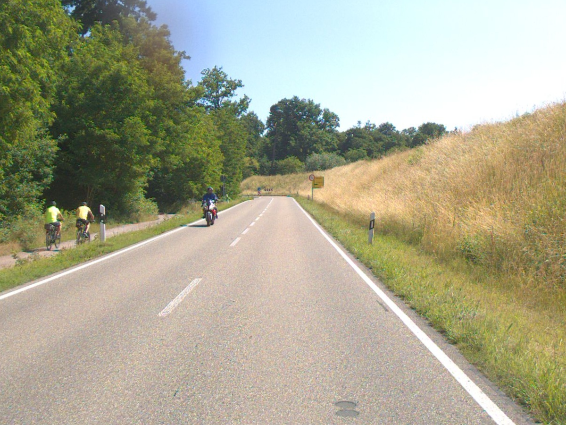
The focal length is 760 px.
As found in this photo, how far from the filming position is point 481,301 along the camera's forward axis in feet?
33.5

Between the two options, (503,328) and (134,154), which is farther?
(134,154)

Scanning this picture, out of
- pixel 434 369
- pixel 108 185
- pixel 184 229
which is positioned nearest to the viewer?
pixel 434 369

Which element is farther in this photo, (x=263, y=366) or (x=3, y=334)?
(x=3, y=334)

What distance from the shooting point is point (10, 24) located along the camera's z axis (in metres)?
21.8

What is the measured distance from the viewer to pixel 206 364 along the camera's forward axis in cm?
673

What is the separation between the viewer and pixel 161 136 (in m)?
47.0

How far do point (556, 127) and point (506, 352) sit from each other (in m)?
16.3

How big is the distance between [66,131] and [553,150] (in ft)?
103

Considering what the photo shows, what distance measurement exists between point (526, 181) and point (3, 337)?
15.7 metres

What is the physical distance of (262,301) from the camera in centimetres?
1062

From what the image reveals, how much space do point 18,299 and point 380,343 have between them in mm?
5628

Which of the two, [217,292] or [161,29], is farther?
[161,29]

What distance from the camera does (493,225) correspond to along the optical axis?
52.6 feet

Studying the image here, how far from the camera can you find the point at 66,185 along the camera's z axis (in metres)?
49.0

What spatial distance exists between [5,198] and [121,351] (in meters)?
28.2

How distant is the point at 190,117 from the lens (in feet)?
170

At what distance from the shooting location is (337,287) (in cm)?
1218

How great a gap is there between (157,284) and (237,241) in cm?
1022

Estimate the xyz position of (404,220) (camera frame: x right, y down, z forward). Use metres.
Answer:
(3.92, 0.24, 24.42)

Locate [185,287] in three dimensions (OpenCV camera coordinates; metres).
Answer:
(-1.51, 1.11, 11.95)

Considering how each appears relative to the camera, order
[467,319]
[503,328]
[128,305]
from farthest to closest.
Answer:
[128,305] > [467,319] > [503,328]

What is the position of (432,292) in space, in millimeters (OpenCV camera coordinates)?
(2124, 1071, 10791)
